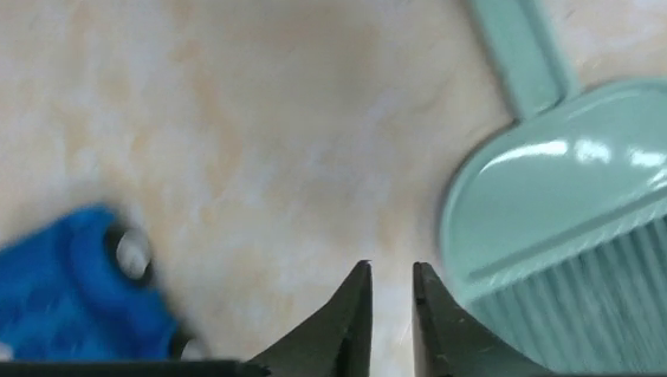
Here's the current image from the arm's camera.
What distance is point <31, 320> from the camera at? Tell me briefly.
The depth of point <31, 320> is 18.3 cm.

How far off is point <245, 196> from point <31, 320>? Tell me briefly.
The distance of point <31, 320> from point <245, 196> is about 8.3 cm.

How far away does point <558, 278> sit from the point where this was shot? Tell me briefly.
Point <558, 278> sits 19.0 cm from the camera.

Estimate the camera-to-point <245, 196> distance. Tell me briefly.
The distance from the camera to point <245, 196> is 20.5 cm.

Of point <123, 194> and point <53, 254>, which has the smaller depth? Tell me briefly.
Point <123, 194> and point <53, 254> differ in depth, and the closer of them is point <53, 254>.

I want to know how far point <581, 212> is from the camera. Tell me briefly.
From the lens, point <581, 212> is about 18.6 cm away.

